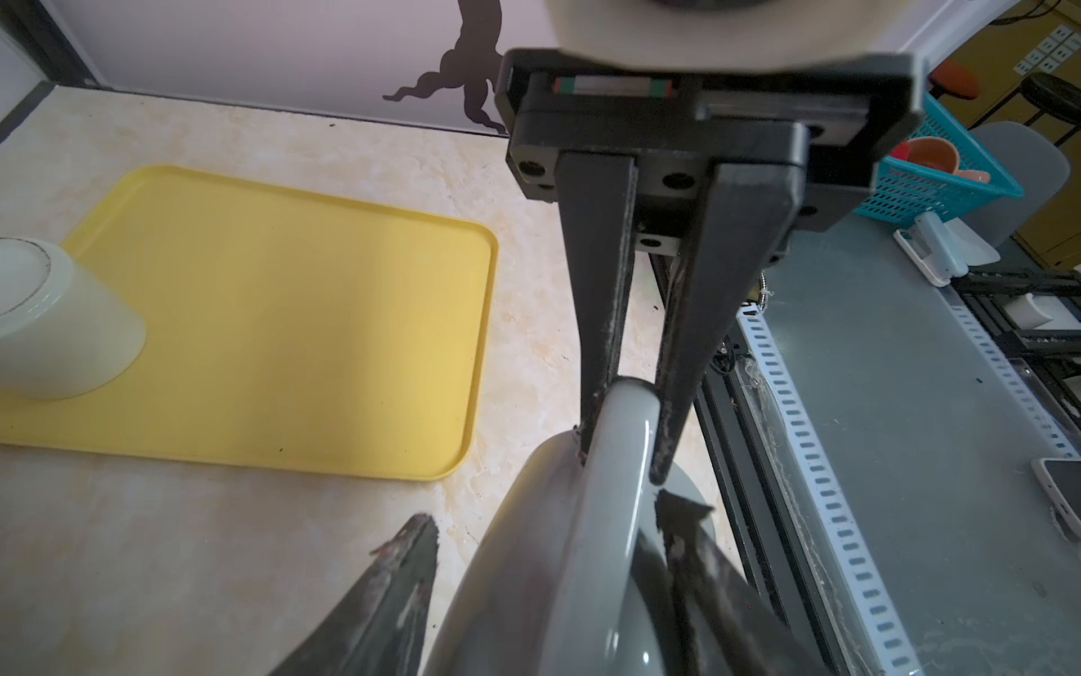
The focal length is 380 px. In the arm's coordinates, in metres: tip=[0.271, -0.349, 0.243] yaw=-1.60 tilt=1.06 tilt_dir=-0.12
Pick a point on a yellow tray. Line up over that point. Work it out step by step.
Yellow tray: at (309, 303)
Where the gripper would land: (543, 540)
Offset right in the picture ≈ -0.193 m
Offset up in the picture ≈ 0.207 m
Picture right, in the arm's axes = (cos(yaw), sin(yaw)) = (cos(-1.60), sin(-1.60)) = (-0.029, -1.000)
Picture up, in the arm's axes = (-sin(yaw), cos(yaw)) = (1.000, -0.029)
Move = offset right * picture right + offset up * picture up = -0.193 * (-0.029, -1.000) + 0.207 * (1.000, -0.029) = (0.213, 0.187) m
New position = tip + move = (0.271, -0.349) + (0.213, 0.187) = (0.484, -0.162) m
Length of the move = sqrt(0.213^2 + 0.187^2) = 0.283 m
Lined up before moving (within 0.02 m)? 0.283 >= 0.02, so no
